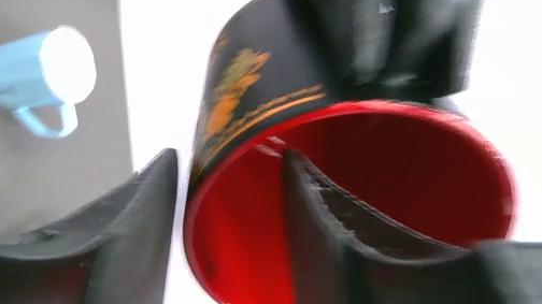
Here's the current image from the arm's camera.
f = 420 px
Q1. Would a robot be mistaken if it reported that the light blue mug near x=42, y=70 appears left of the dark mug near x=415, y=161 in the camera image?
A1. No

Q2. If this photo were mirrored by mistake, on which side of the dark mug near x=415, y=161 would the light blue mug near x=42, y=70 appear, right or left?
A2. Right

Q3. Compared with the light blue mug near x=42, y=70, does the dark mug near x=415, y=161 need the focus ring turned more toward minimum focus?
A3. Yes

